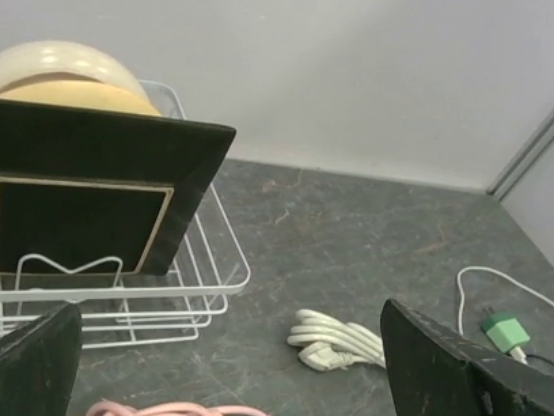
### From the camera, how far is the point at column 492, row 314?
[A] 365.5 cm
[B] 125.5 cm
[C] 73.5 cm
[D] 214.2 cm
C

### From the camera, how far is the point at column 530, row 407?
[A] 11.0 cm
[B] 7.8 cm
B

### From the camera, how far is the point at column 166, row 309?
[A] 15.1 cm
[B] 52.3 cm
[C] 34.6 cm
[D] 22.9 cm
B

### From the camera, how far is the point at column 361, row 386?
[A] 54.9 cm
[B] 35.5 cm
A

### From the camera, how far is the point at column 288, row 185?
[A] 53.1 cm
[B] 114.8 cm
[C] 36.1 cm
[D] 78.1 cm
D

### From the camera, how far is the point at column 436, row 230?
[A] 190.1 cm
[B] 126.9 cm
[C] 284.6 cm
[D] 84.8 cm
D

